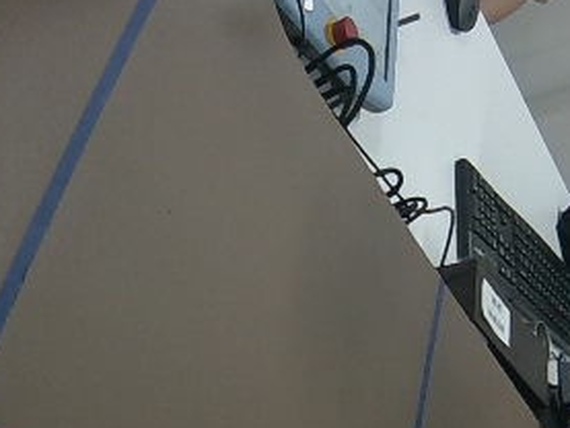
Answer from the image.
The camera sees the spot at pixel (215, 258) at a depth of 58.5 centimeters.
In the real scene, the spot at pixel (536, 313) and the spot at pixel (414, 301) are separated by 58.7 centimeters, point to point.
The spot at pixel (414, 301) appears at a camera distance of 81.4 centimeters.
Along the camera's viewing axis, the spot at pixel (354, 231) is 75.0 centimeters out.
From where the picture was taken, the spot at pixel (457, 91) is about 130.0 centimeters away.
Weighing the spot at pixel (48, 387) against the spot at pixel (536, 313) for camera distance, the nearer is the spot at pixel (48, 387).
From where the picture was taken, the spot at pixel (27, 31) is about 49.5 centimeters away.
